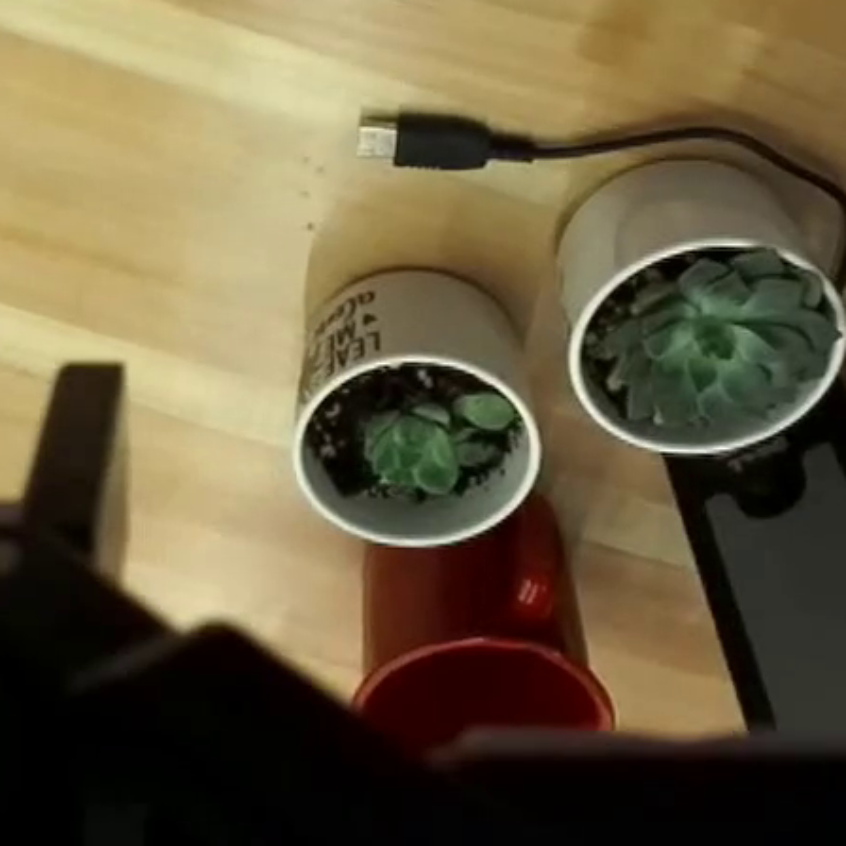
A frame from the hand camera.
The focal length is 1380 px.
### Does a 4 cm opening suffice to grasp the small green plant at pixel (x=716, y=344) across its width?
Nope

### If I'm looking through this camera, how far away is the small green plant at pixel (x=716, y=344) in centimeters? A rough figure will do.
Approximately 41 cm

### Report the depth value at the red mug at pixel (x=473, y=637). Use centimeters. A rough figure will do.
Approximately 45 cm

